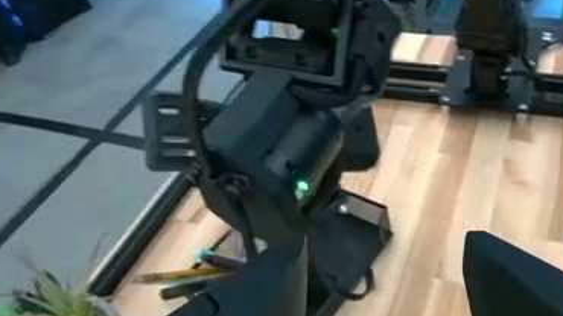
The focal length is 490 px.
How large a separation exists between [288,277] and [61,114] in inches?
108.09

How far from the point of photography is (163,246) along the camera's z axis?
25.54 inches

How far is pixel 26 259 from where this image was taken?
1.908 meters

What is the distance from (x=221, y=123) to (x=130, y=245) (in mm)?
456

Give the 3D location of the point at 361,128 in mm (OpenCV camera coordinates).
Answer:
(67, -24, 402)

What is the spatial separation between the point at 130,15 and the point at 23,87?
31.40 inches

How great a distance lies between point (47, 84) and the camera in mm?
2870

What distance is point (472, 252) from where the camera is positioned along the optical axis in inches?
3.76

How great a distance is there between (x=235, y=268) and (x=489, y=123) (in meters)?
0.416

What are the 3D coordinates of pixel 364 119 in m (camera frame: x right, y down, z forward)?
(0.070, -0.032, 0.407)

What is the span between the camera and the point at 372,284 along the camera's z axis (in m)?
0.529

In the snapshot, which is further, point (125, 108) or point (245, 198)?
point (125, 108)

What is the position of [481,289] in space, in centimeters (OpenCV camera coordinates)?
(3.8, 2.5, 9.0)

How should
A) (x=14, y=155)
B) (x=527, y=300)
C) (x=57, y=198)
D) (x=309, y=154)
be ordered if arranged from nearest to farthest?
(x=527, y=300) → (x=309, y=154) → (x=57, y=198) → (x=14, y=155)

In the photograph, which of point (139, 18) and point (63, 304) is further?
point (139, 18)

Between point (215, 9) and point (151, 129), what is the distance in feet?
9.697

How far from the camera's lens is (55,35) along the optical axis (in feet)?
10.860

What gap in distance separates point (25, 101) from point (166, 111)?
276.5 cm

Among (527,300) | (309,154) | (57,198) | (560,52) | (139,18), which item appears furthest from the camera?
(139,18)

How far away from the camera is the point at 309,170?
247 millimetres

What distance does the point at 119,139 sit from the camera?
2.333 m

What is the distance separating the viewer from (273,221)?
25.5cm
